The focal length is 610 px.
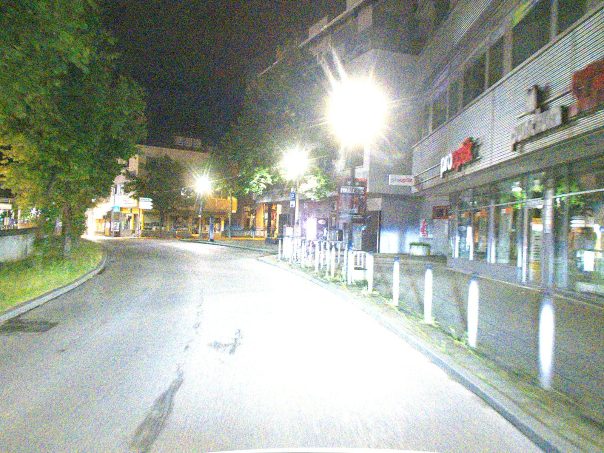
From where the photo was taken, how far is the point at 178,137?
69.5m

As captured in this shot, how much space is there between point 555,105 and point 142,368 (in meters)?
9.04

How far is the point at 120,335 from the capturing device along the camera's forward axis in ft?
28.1

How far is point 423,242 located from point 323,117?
8.58 meters

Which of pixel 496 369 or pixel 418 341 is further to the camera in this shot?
pixel 418 341

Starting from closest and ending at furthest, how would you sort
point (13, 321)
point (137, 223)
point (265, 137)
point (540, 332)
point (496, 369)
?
point (496, 369)
point (540, 332)
point (13, 321)
point (265, 137)
point (137, 223)

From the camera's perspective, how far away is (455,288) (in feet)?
48.9

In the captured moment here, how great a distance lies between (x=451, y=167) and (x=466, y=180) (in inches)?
60.1

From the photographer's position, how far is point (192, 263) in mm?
24372

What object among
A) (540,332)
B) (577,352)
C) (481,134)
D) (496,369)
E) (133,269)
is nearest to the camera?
(496,369)

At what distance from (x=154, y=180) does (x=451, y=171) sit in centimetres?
5234

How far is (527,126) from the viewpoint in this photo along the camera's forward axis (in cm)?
1269

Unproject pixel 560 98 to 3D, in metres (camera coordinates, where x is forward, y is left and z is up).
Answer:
(11.54, -4.89, 2.30)

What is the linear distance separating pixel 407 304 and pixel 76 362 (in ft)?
21.7

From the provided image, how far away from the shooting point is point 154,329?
9275mm

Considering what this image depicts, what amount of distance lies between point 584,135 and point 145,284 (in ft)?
34.9

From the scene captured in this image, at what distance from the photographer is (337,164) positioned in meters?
38.0

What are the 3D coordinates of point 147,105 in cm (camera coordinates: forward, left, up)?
(2308, 588, 436)

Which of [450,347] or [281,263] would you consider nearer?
[450,347]

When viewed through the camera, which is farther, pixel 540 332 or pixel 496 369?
pixel 540 332

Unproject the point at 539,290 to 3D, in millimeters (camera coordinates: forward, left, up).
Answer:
(14631, -5673, -1463)

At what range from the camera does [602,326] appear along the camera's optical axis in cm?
941

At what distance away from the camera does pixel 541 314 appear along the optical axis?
35.1ft
